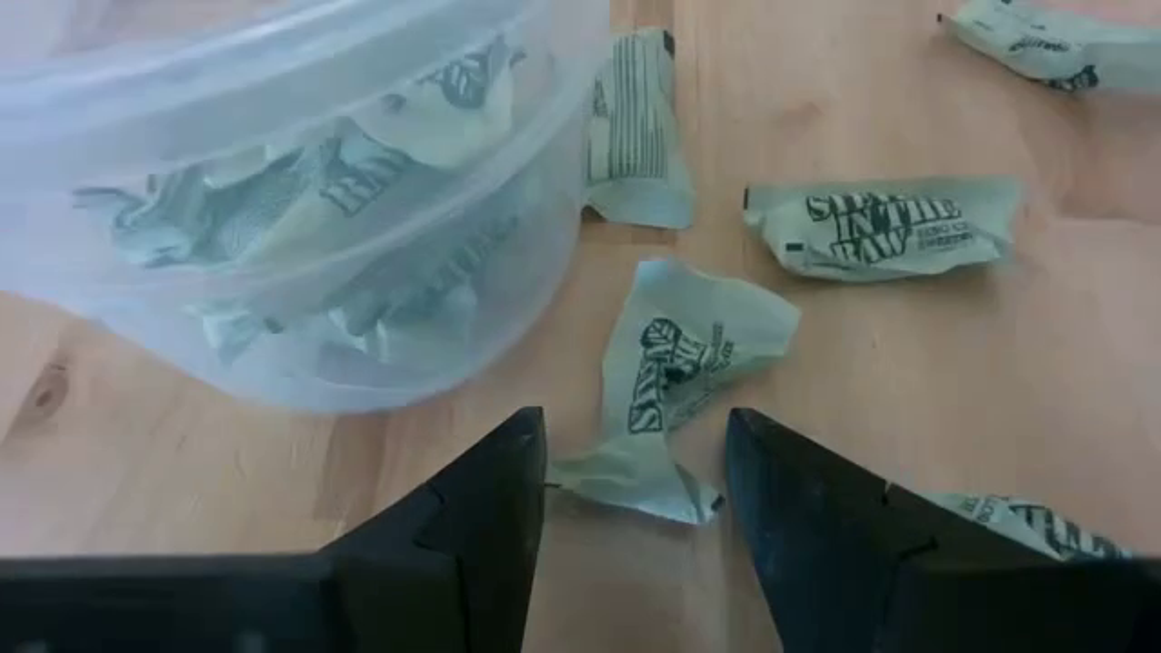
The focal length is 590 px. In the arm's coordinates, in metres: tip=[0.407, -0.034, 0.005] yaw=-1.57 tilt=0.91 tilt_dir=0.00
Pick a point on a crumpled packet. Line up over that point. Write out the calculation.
Crumpled packet: at (675, 370)
Where the gripper would land: (640, 434)
Error right in the picture ≈ 0.007 m
Error up in the picture ≈ 0.011 m
Picture right, in the arm's axes = (cos(yaw), sin(yaw)) = (cos(-1.57), sin(-1.57)) = (0.001, -1.000)
Picture up, in the arm's axes = (-sin(yaw), cos(yaw)) = (1.000, 0.001)
Move = error right · picture right + error up · picture up = 0.007 · (0.001, -1.000) + 0.011 · (1.000, 0.001) = (0.011, -0.007) m
New position = tip + move = (0.407, -0.034) + (0.011, -0.007) = (0.418, -0.041) m
Distance to move = √(0.011² + (-0.007)²) = 0.013 m
Already lined up (within 0.02 m)? 0.013 < 0.02, so yes
